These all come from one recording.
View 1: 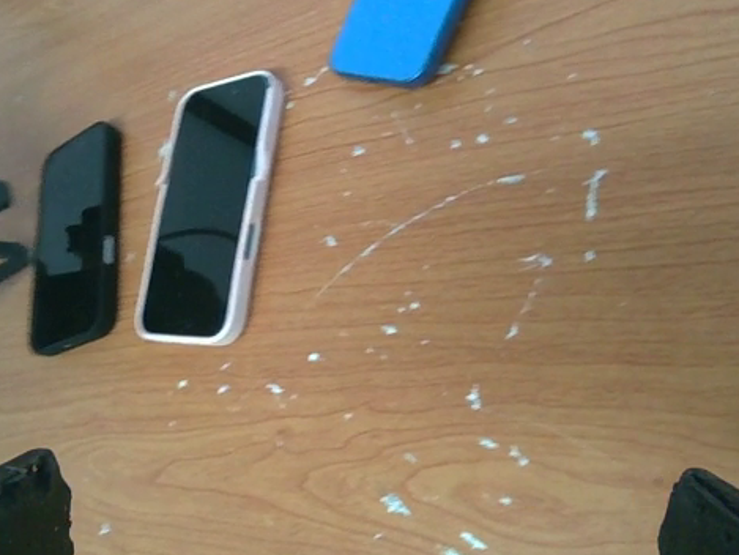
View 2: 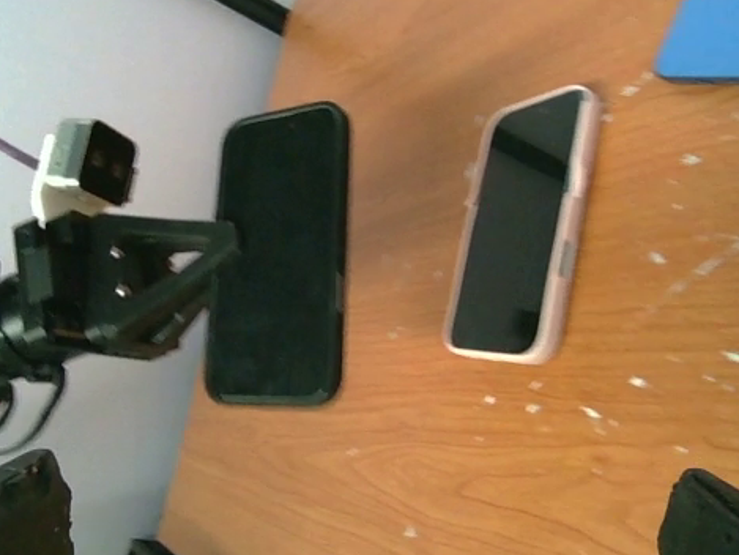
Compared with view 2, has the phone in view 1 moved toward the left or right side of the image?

left

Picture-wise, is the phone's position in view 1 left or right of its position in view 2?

left

